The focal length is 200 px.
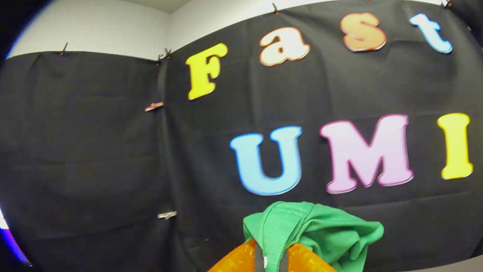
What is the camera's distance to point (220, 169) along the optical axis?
3.127ft

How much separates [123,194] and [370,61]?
1.358 metres

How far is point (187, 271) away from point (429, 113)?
5.268ft

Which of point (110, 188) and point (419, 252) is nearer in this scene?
point (419, 252)

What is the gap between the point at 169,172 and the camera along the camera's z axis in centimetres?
110.8

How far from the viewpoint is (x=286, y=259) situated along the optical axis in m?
0.092

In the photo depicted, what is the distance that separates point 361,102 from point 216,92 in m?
0.686

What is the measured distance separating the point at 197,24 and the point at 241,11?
50.3cm

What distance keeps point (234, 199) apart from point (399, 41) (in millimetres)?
1157

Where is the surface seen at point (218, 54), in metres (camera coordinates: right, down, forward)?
(-0.149, -0.530, 1.043)

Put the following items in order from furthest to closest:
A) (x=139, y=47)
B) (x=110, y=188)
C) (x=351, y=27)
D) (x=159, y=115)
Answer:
(x=139, y=47)
(x=159, y=115)
(x=110, y=188)
(x=351, y=27)

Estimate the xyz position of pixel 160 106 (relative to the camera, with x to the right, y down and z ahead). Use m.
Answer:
(-0.525, -0.221, 1.198)

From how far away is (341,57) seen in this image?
0.713 meters

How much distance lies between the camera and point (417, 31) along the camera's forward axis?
1.683 feet

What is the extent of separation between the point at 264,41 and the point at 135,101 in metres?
0.837

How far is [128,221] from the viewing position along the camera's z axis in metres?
0.831

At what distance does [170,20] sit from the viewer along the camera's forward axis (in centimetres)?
167.5

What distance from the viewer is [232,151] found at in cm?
92.8

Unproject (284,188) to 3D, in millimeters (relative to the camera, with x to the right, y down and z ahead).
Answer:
(176, 253, 790)

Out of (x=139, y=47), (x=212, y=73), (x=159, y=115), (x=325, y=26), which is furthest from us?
(x=139, y=47)

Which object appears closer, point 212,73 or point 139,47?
point 212,73

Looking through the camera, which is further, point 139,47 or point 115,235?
point 139,47

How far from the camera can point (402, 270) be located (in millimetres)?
450
